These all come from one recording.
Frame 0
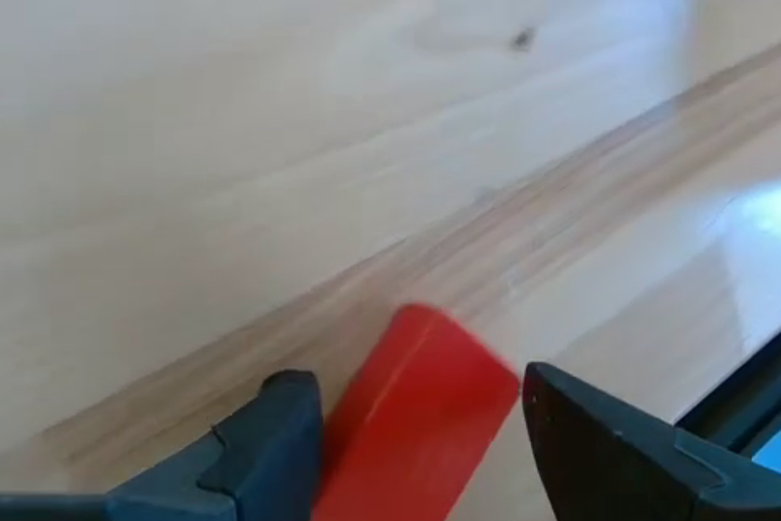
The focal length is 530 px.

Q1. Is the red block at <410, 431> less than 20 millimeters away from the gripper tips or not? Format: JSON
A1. {"value": true}

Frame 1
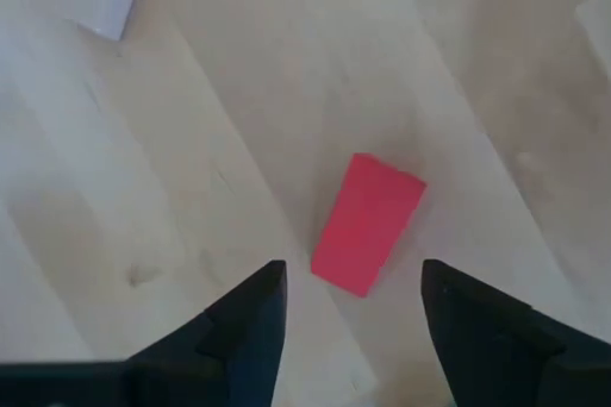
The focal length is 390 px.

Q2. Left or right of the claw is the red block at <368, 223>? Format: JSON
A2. {"value": "right"}

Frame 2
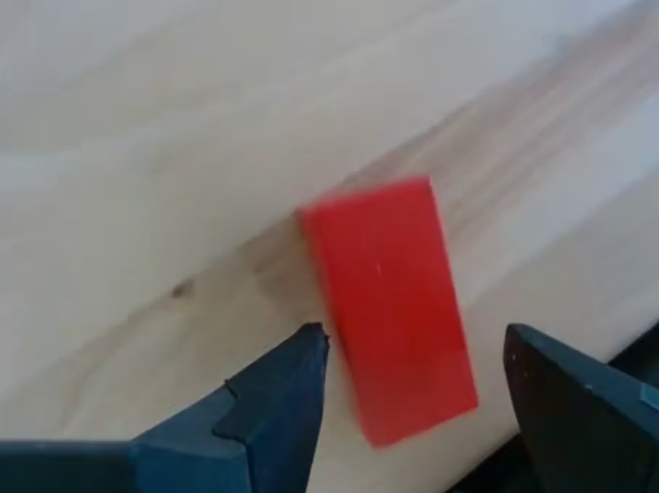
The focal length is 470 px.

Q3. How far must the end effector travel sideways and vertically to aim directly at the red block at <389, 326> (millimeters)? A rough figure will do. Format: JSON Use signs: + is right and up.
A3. {"right_mm": -4, "up_mm": 5}

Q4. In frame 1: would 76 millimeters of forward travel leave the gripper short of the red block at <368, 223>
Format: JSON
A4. {"value": false}

